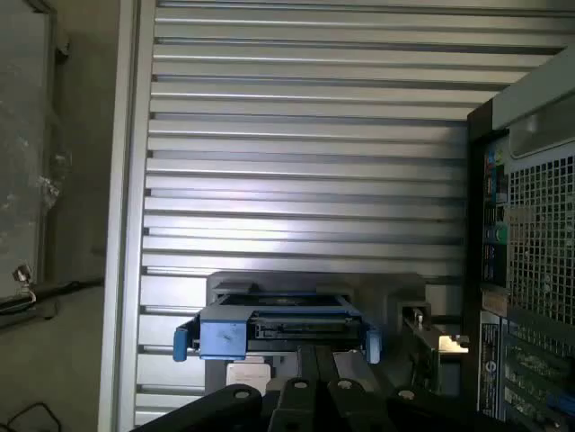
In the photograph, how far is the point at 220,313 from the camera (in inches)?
8.55

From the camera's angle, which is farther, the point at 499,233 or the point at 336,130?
the point at 336,130

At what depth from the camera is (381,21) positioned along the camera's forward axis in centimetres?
36.5

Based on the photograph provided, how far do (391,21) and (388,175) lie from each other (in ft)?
0.530

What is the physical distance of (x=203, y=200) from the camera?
36.3 centimetres

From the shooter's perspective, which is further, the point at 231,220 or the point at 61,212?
the point at 61,212

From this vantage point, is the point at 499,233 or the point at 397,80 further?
the point at 397,80

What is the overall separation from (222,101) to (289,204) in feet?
0.424

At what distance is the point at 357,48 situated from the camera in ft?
1.197

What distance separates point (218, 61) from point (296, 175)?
0.478ft

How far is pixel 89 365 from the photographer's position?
118.1 cm

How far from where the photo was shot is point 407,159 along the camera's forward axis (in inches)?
14.08

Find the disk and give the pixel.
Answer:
[269, 328]

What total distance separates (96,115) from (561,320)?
1381mm

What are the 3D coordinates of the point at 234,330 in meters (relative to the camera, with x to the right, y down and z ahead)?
(-0.029, 0.062, 0.197)

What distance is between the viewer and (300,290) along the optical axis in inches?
13.64

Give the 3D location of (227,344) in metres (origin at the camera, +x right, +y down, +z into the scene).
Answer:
(-0.033, 0.069, 0.196)

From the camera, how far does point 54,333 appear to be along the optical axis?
119.1 cm
